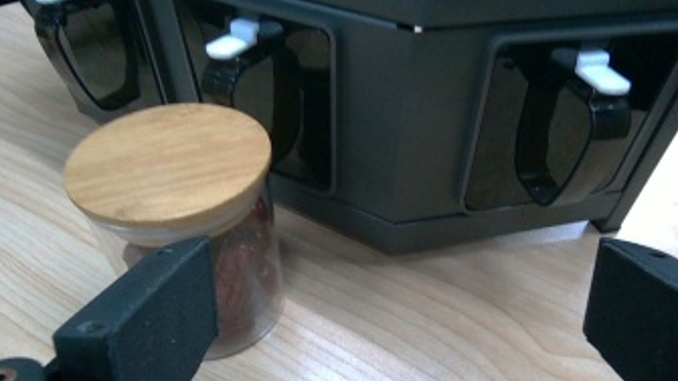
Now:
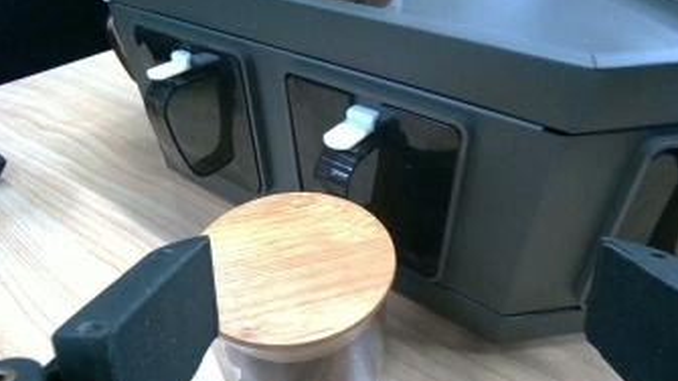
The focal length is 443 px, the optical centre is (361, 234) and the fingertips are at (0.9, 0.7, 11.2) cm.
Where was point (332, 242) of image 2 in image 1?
[213, 142]
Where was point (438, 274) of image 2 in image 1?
[332, 188]
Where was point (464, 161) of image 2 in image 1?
[336, 65]
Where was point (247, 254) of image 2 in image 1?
[130, 153]
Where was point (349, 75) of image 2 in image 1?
out of view
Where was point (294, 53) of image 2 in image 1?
out of view
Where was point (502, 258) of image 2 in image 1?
[386, 164]
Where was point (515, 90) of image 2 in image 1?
out of view
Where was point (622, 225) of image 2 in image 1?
[482, 121]
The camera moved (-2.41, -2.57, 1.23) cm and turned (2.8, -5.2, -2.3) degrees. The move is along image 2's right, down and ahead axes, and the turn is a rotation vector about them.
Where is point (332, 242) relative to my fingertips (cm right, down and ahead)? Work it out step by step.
Same point in image 1: (213, 142)
Lens distortion: small
Corrected for the turn = (213, 142) rotated by (-2.8, 5.2, 2.3) degrees = (261, 162)
Shift in y = 162 - 242 = -80 px
Pixels from centre = 162 - 234 = -72 px
Depth = (focal length * move down - pixels from centre * move ahead) / shift = (443 * (-2.57) - (-72) * 1.23) / (-80) = (-1138.51 - (-88.56)) / (-80) = -1049.95 / (-80) = 13.1 cm
Right of the camera = (x - centre x) * depth / focal length = (332 - 361) * 13.1 / 443 = -0.9 cm
Down from the camera = (y - centre y) * depth / focal length = (242 - 234) * 13.1 / 443 = 0.2 cm
Offset = (right, down, depth) - fingertips = (-0.9, 0.2, 13.1) - (0.9, 0.7, 11.2) = (-1.8, -0.5, 1.9) cm
Between the fingers? no
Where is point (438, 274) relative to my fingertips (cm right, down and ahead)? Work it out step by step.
Same point in image 1: (332, 188)
Lens distortion: small
Corrected for the turn = (332, 188) rotated by (-2.8, 5.2, 2.3) degrees = (374, 210)
Shift in x = 374 - 438 = -64 px
Pixels from centre = 374 - 361 = 13 px
Depth = (focal length * move right - pixels from centre * move ahead) / shift = (443 * (-2.41) - 13 * 1.23) / (-64) = (-1067.63 - 15.99) / (-64) = -1083.62 / (-64) = 16.9 cm
Right of the camera = (x - centre x) * depth / focal length = (438 - 361) * 16.9 / 443 = 2.9 cm
Down from the camera = (y - centre y) * depth / focal length = (274 - 234) * 16.9 / 443 = 1.5 cm
Offset = (right, down, depth) - fingertips = (2.9, 1.5, 16.9) - (0.9, 0.7, 11.2) = (2.0, 0.8, 5.7) cm
Between the fingers? no
